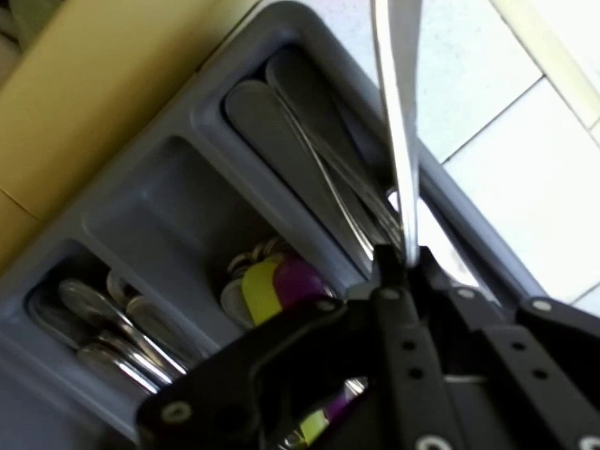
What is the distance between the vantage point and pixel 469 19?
0.193 m

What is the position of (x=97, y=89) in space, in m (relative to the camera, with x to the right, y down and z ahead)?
(-0.088, -0.059, 0.204)

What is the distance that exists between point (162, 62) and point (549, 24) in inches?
6.60

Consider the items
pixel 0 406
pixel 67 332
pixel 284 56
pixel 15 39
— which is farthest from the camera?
pixel 15 39

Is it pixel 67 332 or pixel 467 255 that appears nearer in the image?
pixel 467 255

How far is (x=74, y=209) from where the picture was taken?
18.4cm

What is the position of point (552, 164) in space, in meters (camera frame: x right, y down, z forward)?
(0.120, -0.029, 0.215)

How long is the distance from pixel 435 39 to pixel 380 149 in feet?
0.175

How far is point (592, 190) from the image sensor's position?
0.718 ft

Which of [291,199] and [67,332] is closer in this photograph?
[291,199]

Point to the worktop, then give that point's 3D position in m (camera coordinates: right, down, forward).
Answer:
(544,194), at (0.119, -0.015, 0.220)

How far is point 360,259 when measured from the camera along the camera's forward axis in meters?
0.195

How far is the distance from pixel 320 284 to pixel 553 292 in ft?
0.447

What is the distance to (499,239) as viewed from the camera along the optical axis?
18.5 cm

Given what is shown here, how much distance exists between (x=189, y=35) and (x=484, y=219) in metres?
0.144

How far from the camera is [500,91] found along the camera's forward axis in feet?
0.668

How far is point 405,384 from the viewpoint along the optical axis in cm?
8.4

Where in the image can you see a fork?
(404, 134)

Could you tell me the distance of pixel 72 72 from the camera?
20.2cm
